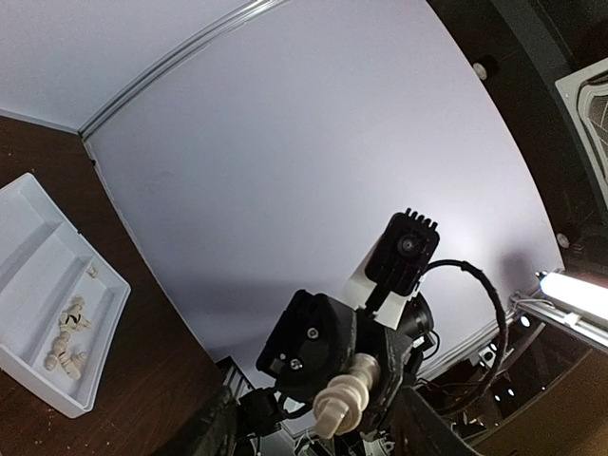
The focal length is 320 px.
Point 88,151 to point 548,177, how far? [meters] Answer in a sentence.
Measured point to point, point 88,151 and point 548,177 are 2.704 m apart.

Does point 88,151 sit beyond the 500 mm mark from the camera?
Yes.

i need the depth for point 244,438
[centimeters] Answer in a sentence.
Relative to the camera, point 244,438 sits at a depth of 58.2 cm.

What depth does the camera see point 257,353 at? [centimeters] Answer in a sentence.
Relative to the camera, point 257,353 sits at a depth of 76.1 cm.

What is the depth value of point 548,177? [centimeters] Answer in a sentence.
The depth of point 548,177 is 194.5 cm.

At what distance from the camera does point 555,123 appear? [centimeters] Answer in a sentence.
The estimated depth of point 555,123 from the camera is 166.8 cm.

